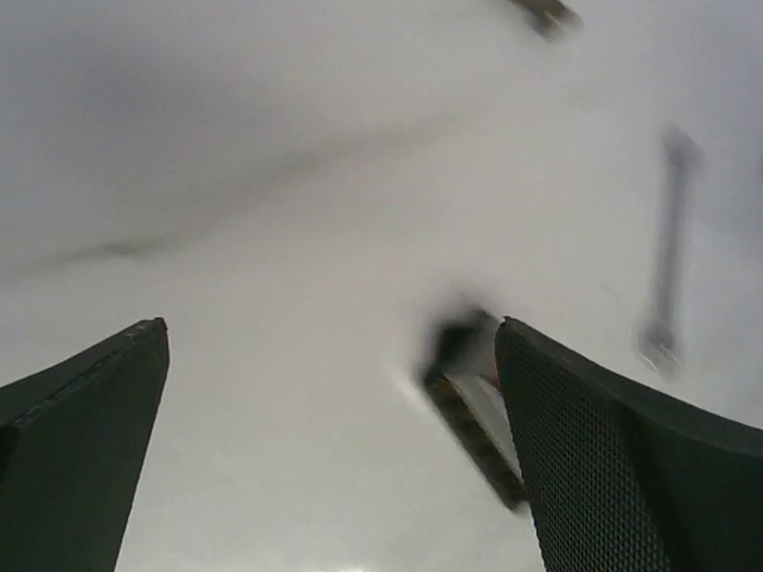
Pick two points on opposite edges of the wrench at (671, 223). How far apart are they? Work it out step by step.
Physical size ≈ 15.8 cm
Opposite edges: (657, 370), (681, 131)
Size in the image = √((681 - 657)² + (370 - 131)²) = 240 px
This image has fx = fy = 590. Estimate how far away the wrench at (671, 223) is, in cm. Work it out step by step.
Depth = focal length · physical size / size in the image = 590 · 15.8 / 240 = 38.8 cm
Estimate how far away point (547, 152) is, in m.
0.330
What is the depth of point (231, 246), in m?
0.247
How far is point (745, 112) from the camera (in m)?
0.417
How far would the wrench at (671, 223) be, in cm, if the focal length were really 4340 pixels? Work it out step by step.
Depth = focal length · physical size / size in the image = 4340 · 15.8 / 240 = 285.7 cm
